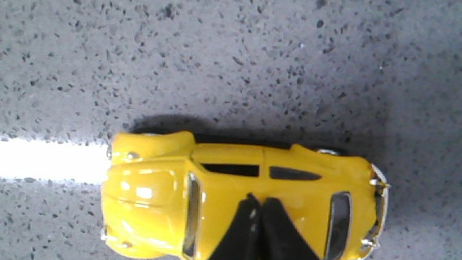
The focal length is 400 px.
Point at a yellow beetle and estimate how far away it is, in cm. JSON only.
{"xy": [174, 189], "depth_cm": 13.3}
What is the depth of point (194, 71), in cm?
15.9
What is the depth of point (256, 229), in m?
0.096
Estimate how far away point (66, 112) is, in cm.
16.0
